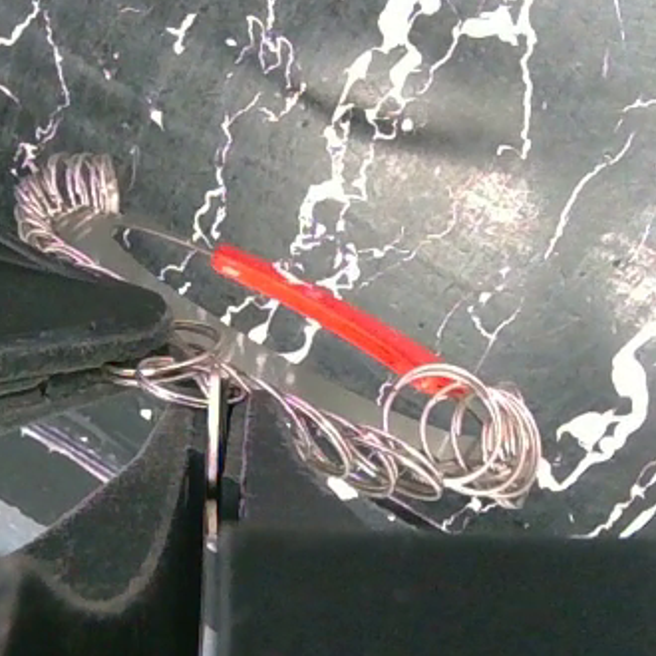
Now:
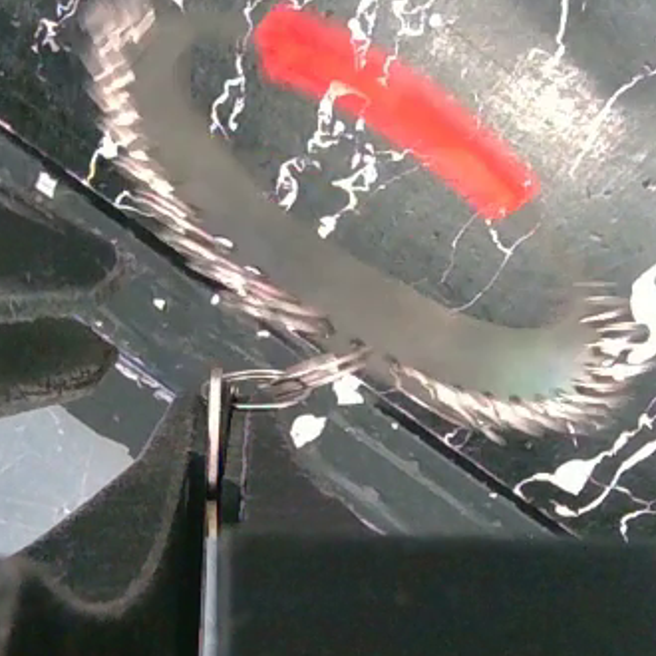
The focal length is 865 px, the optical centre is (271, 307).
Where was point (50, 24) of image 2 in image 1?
[30, 148]
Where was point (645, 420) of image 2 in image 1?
[636, 490]
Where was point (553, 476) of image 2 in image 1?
hidden
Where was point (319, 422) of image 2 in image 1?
hidden
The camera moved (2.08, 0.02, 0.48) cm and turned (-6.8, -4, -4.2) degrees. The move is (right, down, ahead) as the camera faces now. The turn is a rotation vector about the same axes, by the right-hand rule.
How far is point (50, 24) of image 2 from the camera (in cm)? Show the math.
In image 1: (30, 148)
Lens distortion: small
With the camera's turn undone = (30, 148) rotated by (6.8, 4, 4.2) degrees = (104, 27)
Parallax in x = 104 − 50 = 54 px
Pixels from centre = 104 − 271 = -167 px
Depth = (focal length × move right − pixels from centre × move ahead) / parallax = (865 × 2.08 − (-167) × 0.48) / 54 = (1799.2 − (-80.16)) / 54 = 1879.36 / 54 = 34.8 cm
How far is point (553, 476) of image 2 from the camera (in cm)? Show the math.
In image 1: hidden, so can't triangulate
Depth ≈ 36.9 cm
